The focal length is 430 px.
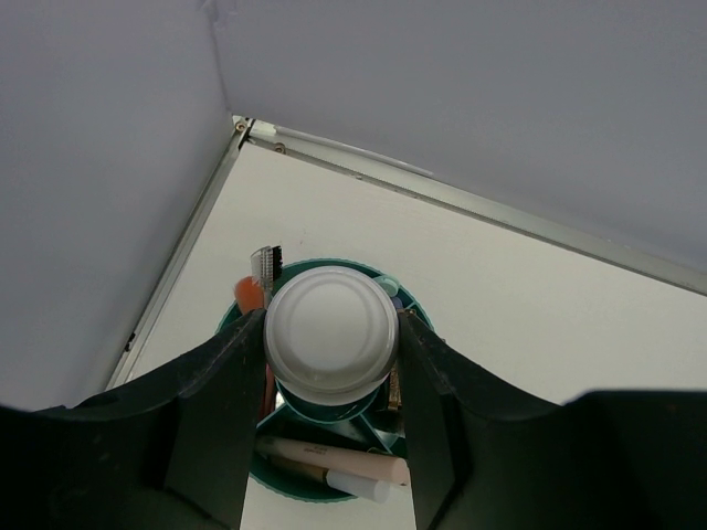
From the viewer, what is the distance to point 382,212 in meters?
0.413

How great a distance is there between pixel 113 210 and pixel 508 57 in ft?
0.983

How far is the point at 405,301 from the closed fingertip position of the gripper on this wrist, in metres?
0.159

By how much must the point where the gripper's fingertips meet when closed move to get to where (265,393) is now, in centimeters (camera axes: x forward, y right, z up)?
(12.0, -4.7, -5.9)

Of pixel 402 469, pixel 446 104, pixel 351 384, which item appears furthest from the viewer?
pixel 446 104

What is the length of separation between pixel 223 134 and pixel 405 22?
0.741ft

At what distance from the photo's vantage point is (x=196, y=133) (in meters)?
0.393

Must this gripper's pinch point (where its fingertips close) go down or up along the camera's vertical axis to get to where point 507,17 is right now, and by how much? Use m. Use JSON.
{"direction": "up", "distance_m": 0.174}

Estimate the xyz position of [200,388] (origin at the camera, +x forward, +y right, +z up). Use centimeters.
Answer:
(8.1, -2.8, -2.2)

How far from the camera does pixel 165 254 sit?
0.398 m

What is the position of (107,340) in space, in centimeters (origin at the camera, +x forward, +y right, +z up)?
(35.9, -20.3, -5.8)

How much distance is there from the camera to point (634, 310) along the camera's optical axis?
402 mm

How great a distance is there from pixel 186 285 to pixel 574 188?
1.190ft

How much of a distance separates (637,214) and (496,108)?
0.597 feet

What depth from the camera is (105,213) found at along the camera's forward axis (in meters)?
0.307

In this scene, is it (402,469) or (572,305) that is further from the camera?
(572,305)

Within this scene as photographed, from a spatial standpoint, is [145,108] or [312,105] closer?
[145,108]

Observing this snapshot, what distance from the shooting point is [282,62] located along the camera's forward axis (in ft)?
1.190

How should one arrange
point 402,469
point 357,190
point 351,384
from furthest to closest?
point 357,190
point 402,469
point 351,384

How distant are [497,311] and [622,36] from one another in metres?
0.225

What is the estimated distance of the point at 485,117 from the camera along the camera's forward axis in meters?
0.350

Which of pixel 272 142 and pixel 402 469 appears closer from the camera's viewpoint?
pixel 402 469

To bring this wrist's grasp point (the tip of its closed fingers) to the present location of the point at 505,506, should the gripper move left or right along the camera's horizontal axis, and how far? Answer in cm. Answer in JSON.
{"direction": "right", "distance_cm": 2.5}

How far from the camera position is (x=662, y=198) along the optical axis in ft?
1.206

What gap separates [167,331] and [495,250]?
30.4cm

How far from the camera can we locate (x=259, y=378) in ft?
0.423

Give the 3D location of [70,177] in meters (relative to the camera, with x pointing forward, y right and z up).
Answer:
(0.261, -0.171, 0.058)
